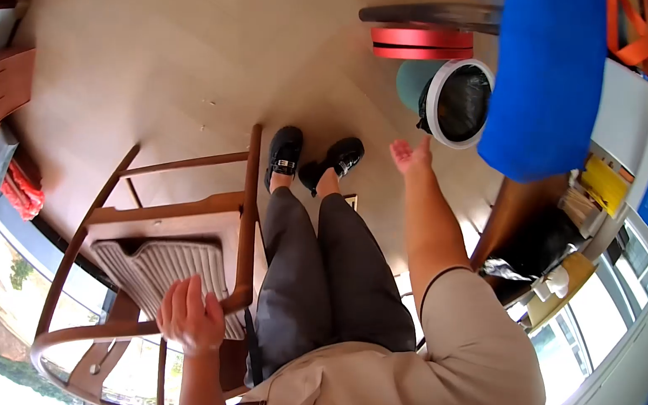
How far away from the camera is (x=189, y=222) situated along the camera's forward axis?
1.624ft

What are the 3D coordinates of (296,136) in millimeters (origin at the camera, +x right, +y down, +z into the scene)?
(-97, -237, 895)

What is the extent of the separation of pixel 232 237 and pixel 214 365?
0.289 meters

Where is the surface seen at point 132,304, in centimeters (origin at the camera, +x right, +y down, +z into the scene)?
(-60.3, 33.9, 60.8)

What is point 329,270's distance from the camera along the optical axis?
2.174 feet

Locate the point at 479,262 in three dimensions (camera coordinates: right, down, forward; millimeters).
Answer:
(228, 88, 320)

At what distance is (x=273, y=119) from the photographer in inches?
35.88

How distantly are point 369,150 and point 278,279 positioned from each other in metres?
0.779

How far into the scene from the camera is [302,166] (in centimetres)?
106.5

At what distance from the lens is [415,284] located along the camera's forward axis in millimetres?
327

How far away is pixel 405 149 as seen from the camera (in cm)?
62.5

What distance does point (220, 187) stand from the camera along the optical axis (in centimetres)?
101.6

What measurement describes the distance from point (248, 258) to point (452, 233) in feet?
1.082

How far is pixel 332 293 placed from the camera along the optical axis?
0.607 m

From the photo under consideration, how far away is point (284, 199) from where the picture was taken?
2.636ft

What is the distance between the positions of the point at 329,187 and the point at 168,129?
63.3 cm

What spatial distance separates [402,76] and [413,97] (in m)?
0.097

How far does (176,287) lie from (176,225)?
8.80 inches
